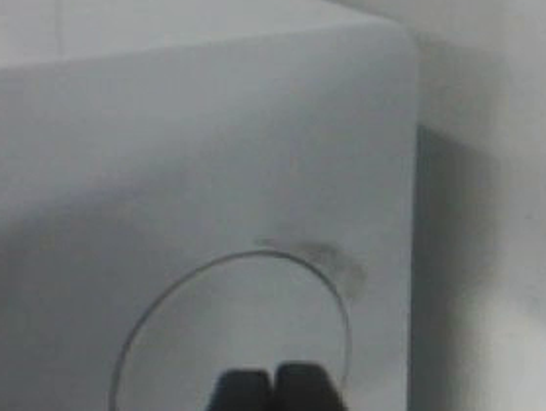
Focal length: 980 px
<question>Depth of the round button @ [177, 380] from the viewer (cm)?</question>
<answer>about 12.8 cm</answer>
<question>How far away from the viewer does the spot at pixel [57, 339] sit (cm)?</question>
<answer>about 11.8 cm</answer>
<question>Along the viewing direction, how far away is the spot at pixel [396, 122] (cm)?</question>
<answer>about 13.2 cm</answer>
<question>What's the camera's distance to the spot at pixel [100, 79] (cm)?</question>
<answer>about 11.2 cm</answer>
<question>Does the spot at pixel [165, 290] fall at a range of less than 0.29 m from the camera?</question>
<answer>yes</answer>
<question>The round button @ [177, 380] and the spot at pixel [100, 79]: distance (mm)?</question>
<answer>about 41 mm</answer>
